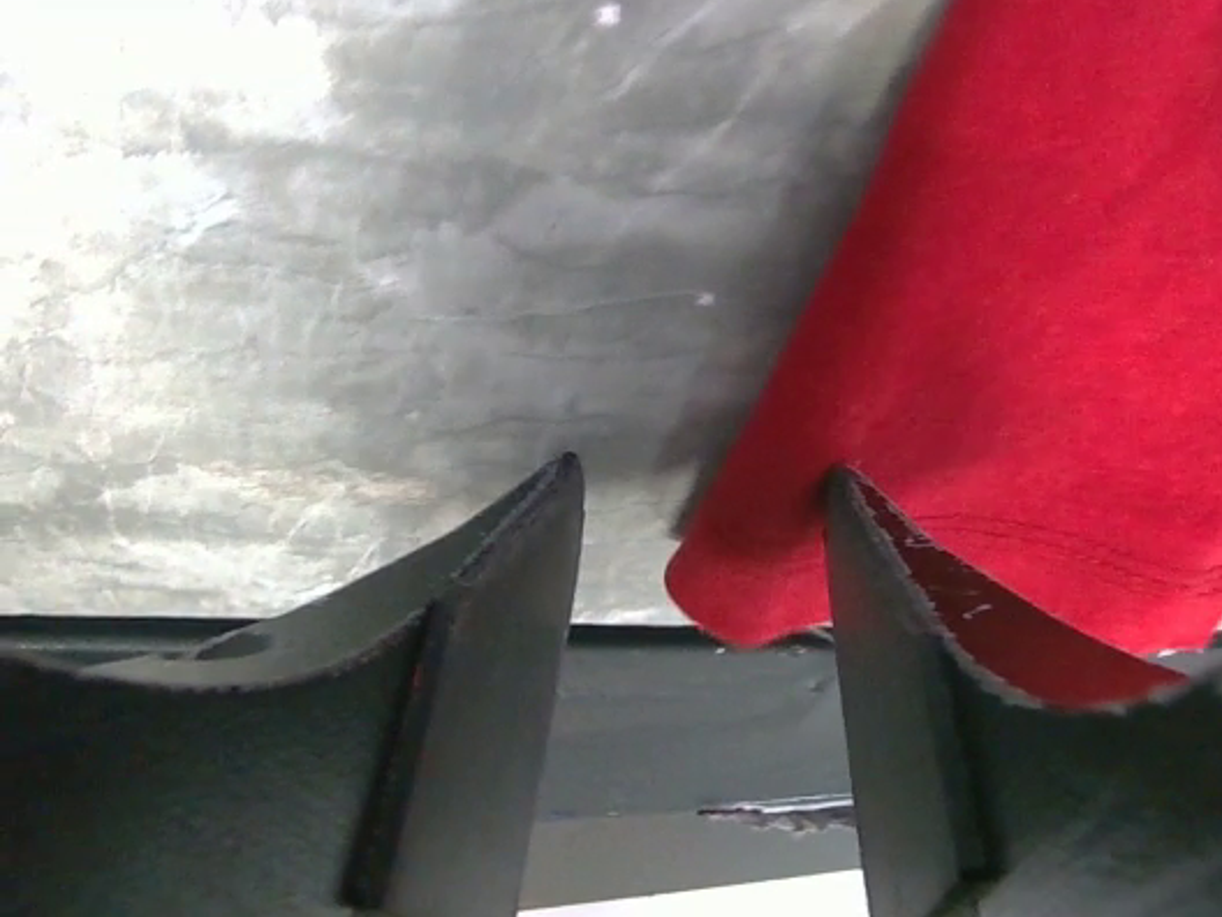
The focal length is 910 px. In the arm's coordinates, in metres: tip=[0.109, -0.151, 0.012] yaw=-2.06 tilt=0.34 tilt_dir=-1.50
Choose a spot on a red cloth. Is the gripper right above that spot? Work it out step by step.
Red cloth: at (1139, 325)
Going straight down, the gripper lands at: (689, 448)
Error right in the picture ≈ 0.078 m
Error up in the picture ≈ 0.018 m
Picture right, in the arm's axes = (cos(yaw), sin(yaw)) = (cos(-2.06), sin(-2.06)) = (-0.470, -0.883)
Picture up, in the arm's axes = (-sin(yaw), cos(yaw)) = (0.883, -0.470)
Move = error right × picture right + error up × picture up = 0.078 × (-0.470, -0.883) + 0.018 × (0.883, -0.470) = (-0.021, -0.077) m
Target = tip + move = (0.109, -0.151) + (-0.021, -0.077) = (0.088, -0.228) m
Distance to move = √((-0.021)² + (-0.077)²) = 0.080 m
Lined up (within 0.02 m)? 0.080 ≥ 0.02, so no
